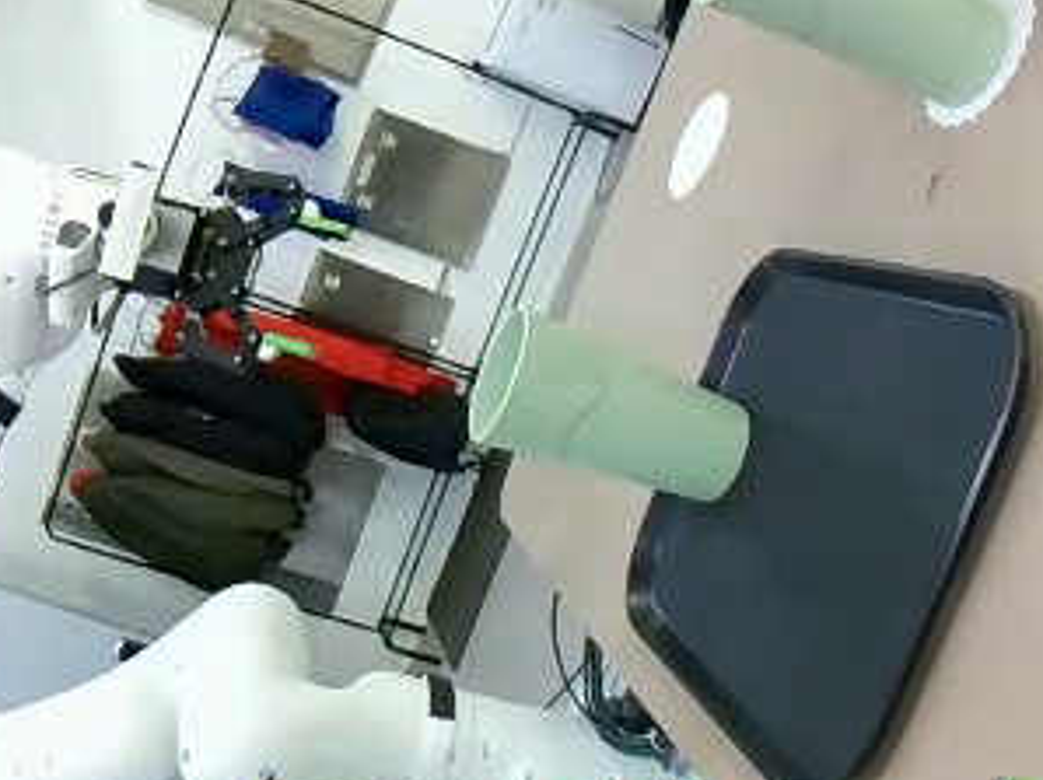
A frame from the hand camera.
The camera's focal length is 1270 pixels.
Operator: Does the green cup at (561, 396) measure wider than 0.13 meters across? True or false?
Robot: False.
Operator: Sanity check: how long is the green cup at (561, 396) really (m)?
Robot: 0.169 meters.
